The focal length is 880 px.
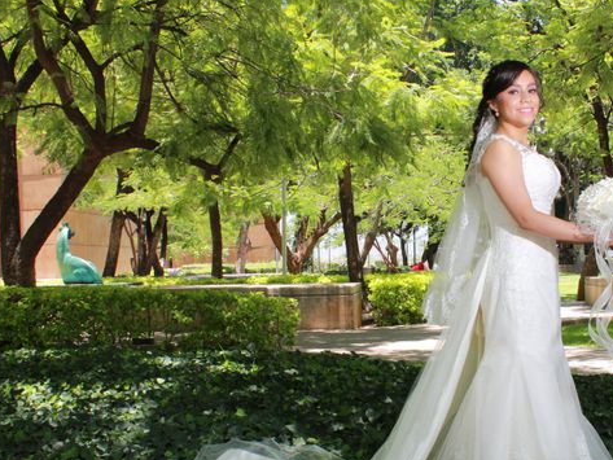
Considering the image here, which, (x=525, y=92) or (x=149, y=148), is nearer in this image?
(x=525, y=92)

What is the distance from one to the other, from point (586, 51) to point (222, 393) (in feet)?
26.3

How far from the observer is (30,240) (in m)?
11.7

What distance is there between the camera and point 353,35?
33.9 feet

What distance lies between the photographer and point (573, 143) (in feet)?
77.2

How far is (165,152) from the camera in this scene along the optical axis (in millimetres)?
11284

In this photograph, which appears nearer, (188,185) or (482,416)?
(482,416)

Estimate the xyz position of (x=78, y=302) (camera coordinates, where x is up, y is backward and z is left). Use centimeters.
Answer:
(-88, -1109, 274)

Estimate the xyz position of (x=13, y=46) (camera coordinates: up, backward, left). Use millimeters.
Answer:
(2539, -12676, 3998)

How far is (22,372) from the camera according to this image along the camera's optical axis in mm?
8130

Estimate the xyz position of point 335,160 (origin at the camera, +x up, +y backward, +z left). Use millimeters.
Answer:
(859, -10838, -356)

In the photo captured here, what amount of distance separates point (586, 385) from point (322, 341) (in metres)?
7.97

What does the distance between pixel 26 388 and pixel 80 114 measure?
4738 mm

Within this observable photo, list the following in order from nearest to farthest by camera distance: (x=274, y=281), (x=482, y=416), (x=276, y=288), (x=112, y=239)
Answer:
(x=482, y=416), (x=276, y=288), (x=274, y=281), (x=112, y=239)

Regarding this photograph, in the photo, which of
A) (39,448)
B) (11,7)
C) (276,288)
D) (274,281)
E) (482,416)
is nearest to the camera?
(482,416)

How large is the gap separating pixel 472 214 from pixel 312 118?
5.83m

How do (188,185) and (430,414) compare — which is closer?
(430,414)

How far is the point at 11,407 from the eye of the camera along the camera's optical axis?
22.3 feet

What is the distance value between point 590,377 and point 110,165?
11.9 metres

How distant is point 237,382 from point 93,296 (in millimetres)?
4605

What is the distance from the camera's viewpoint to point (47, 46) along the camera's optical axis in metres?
11.1

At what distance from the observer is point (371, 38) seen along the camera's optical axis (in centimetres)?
1015

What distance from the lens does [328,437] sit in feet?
18.6
